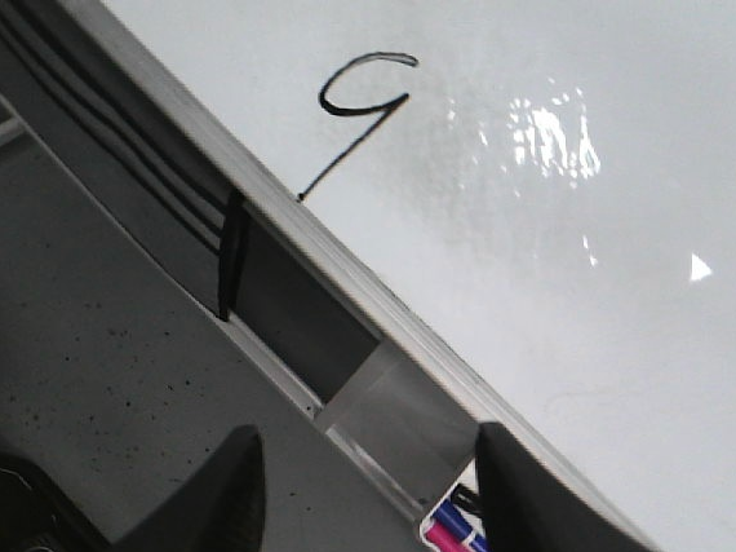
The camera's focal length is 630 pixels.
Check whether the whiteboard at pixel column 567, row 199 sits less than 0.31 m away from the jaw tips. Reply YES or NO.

YES

